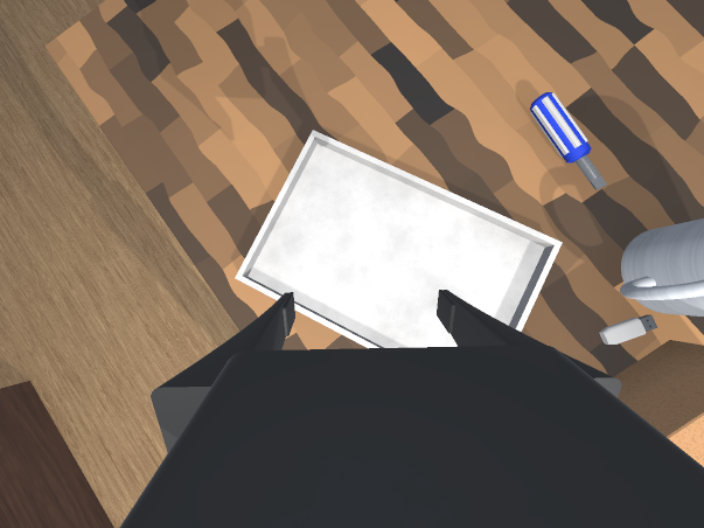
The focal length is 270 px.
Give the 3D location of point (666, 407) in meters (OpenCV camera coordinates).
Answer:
(0.224, 0.102, 0.191)

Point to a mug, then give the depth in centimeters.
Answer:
[675, 265], 20.6 centimeters

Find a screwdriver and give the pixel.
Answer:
(565,136)

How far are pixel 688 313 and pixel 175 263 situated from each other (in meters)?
1.19

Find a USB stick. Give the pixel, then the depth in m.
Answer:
(627, 330), 0.237 m

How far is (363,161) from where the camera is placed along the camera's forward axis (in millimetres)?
263

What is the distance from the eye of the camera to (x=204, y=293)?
0.95m

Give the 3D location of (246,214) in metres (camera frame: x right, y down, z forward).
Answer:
(-0.109, -0.052, 0.273)

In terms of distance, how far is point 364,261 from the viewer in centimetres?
25.9

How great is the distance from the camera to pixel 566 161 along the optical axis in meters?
0.26

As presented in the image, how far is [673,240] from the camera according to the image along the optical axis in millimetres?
213

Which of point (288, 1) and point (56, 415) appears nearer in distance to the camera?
point (288, 1)

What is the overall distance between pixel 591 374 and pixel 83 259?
140.9 cm

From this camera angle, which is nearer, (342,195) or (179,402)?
(179,402)

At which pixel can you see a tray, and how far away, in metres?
(390,251), 0.259 metres

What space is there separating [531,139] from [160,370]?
3.918 ft

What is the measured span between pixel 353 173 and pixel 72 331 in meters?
1.28

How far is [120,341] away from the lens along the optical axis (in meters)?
0.95

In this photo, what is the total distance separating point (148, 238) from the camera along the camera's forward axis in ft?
3.22

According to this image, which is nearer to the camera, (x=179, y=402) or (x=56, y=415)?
(x=179, y=402)

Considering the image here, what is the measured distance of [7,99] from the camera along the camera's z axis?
1069mm
